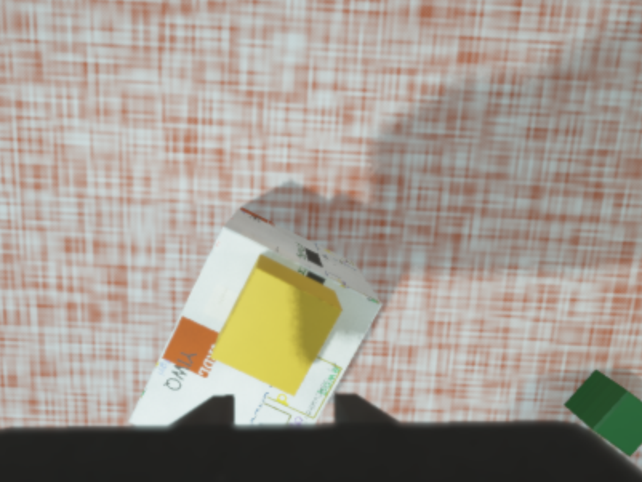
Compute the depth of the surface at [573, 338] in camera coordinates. around 12.6 inches
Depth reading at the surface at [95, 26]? around 10.4 inches
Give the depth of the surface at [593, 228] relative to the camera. around 12.1 inches
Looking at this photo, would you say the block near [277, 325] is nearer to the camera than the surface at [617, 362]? yes
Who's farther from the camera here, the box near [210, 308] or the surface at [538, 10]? the surface at [538, 10]
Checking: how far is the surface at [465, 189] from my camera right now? around 11.7 inches
